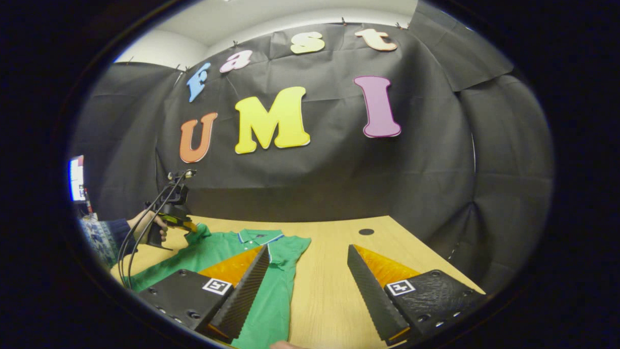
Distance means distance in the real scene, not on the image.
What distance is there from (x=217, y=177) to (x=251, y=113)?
381 millimetres

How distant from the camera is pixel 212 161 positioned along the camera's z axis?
69.8 centimetres

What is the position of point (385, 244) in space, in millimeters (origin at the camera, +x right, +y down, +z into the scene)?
(224, 235, 401)

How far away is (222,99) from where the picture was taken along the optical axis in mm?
719

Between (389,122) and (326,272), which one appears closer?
(326,272)

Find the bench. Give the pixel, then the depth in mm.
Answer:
(329,283), 271 mm

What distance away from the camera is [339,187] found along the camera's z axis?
62.3 centimetres

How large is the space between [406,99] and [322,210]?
0.646 meters

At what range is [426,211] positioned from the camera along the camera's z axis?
0.533 m

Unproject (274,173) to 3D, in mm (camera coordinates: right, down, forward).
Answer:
(-145, -6, 644)

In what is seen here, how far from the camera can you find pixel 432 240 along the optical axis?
0.515 metres

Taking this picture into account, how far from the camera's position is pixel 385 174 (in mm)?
586

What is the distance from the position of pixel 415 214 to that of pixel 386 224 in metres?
0.155

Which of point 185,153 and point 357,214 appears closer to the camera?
point 357,214

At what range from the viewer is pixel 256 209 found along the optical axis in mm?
689

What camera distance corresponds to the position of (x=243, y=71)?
70.6 centimetres

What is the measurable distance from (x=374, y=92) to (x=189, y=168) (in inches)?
39.22

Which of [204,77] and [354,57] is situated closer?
[354,57]

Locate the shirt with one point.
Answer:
(269,304)
